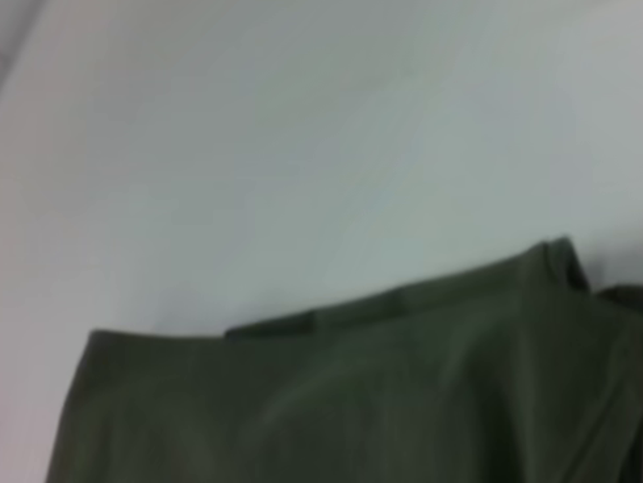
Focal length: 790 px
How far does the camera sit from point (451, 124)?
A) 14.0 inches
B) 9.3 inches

A)

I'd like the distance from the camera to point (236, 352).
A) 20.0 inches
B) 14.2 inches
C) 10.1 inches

B)

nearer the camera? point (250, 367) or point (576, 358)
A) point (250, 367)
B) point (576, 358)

B)

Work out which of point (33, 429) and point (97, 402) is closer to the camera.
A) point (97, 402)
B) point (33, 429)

A)

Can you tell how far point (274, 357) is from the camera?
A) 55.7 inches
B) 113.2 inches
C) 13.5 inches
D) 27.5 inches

C)

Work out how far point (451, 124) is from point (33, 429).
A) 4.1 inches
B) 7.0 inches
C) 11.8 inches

C)

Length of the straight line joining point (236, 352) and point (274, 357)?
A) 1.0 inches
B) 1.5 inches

A)

